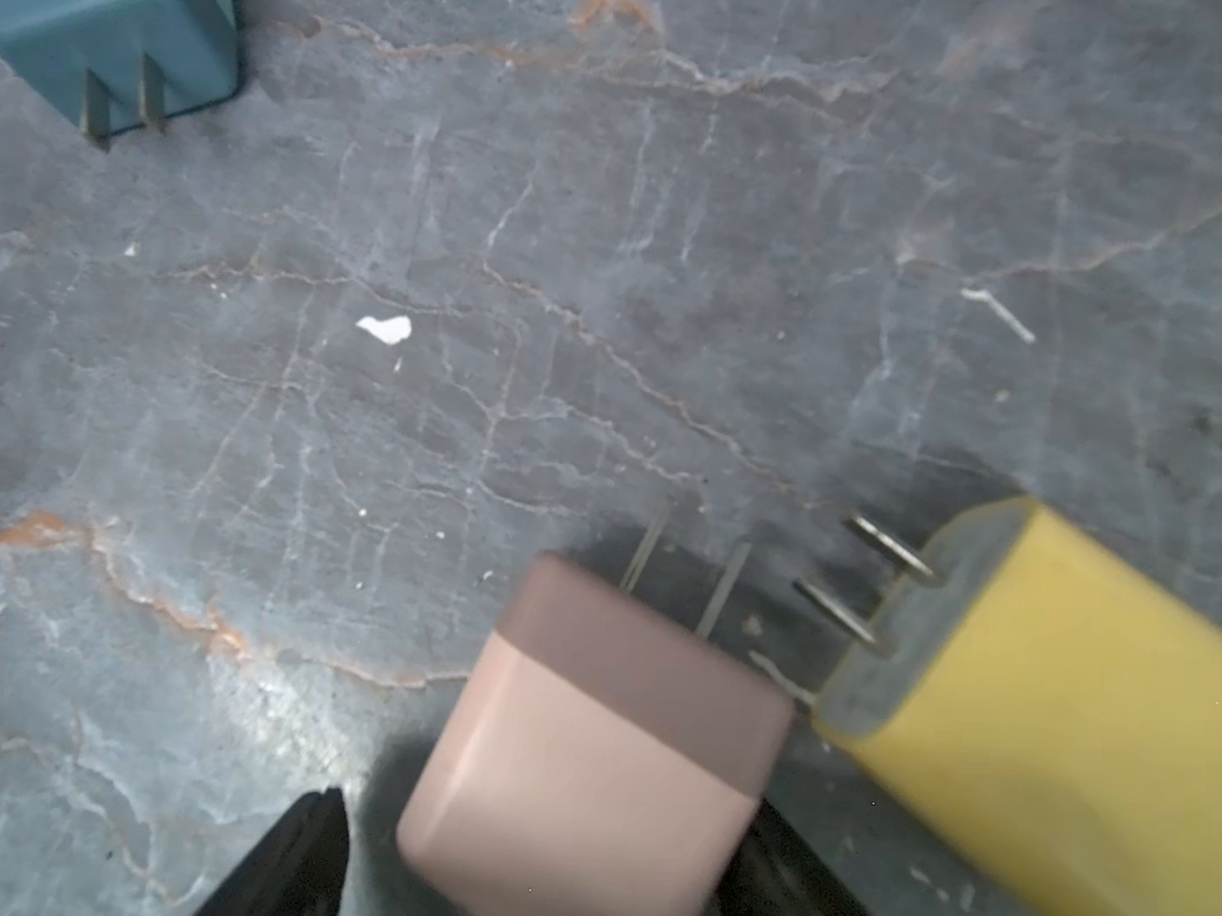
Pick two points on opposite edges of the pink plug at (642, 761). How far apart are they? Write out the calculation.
True span ≈ 4.0 cm
Edge pixels: (472, 672), (752, 818)
Span in pixels = √((752 - 472)² + (818 - 672)²) = 316 px
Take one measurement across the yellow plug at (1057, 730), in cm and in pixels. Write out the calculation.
True span ≈ 3.9 cm
Edge pixels: (966, 856), (1160, 588)
Span in pixels = √((1160 - 966)² + (856 - 588)²) = 331 px
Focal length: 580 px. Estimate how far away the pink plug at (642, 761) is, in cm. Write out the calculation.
Distance from the camera = focal length · true span / span in pixels = 580 · 4.0 / 316 = 7.3 cm
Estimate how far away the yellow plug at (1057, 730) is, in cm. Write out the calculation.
Distance from the camera = focal length · true span / span in pixels = 580 · 3.9 / 331 = 6.8 cm
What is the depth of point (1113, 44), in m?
0.11
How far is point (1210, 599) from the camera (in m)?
0.09
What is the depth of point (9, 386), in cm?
13.1
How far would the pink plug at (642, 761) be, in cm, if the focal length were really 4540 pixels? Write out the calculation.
Distance from the camera = focal length · true span / span in pixels = 4540 · 4.0 / 316 = 57.5 cm
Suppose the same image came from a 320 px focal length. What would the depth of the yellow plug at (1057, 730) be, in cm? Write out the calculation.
Distance from the camera = focal length · true span / span in pixels = 320 · 3.9 / 331 = 3.8 cm
